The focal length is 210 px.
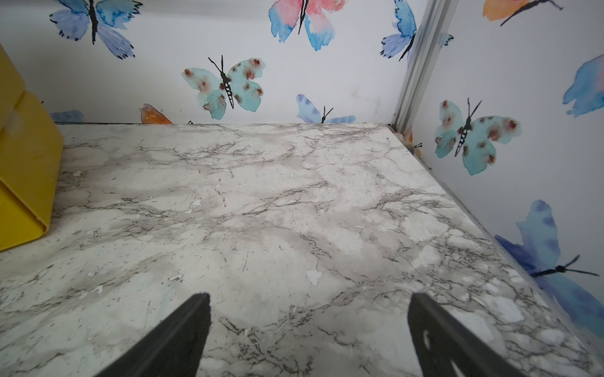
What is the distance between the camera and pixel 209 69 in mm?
393

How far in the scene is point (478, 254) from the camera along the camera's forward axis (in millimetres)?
229

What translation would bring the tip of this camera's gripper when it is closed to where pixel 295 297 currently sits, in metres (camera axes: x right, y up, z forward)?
(-0.008, -0.040, 0.091)

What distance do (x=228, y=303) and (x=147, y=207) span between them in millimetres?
155

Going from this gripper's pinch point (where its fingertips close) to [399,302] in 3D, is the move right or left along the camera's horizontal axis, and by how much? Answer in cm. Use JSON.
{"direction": "right", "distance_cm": 8.5}

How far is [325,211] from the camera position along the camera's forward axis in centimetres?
26.1

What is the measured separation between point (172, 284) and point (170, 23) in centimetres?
38.5

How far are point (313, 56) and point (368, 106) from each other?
156mm

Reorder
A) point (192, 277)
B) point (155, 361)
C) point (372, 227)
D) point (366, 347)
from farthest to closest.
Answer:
point (372, 227) > point (192, 277) > point (366, 347) > point (155, 361)

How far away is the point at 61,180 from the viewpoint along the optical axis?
27.1 centimetres

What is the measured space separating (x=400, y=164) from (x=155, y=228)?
13.77 inches

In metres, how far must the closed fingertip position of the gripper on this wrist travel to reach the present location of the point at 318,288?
0.104

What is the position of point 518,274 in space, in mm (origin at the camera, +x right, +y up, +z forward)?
(220, -84, 215)

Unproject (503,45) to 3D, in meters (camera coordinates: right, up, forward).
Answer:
(0.271, 0.180, 0.286)

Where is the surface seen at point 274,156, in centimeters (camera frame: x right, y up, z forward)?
(-4.7, 4.6, 34.4)

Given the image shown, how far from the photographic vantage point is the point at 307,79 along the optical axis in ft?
1.384

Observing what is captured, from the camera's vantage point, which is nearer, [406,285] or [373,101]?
[406,285]

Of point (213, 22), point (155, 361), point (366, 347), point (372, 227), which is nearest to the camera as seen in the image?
point (155, 361)

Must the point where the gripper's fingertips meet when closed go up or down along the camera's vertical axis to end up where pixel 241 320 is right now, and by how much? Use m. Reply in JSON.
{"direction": "down", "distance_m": 0.050}

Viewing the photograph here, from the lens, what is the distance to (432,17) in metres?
0.371

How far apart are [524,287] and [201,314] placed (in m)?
0.287

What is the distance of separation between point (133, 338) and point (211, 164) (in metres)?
0.212

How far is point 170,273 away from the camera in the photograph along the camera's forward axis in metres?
0.194

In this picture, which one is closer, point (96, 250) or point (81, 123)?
point (96, 250)

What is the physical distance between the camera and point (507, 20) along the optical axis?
28.0cm

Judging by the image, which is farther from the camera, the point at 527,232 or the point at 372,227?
the point at 527,232

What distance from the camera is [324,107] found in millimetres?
456
